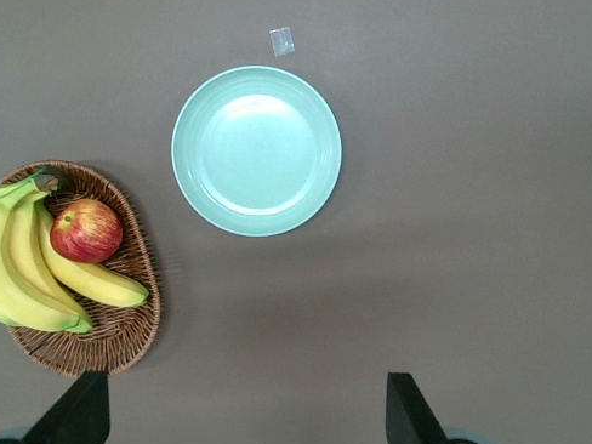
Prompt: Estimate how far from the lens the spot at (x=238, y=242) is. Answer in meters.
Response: 0.585

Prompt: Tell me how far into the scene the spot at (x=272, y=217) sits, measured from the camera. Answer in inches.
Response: 22.2

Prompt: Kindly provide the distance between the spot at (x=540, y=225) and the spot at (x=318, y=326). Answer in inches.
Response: 11.7

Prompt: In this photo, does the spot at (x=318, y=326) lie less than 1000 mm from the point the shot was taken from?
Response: Yep

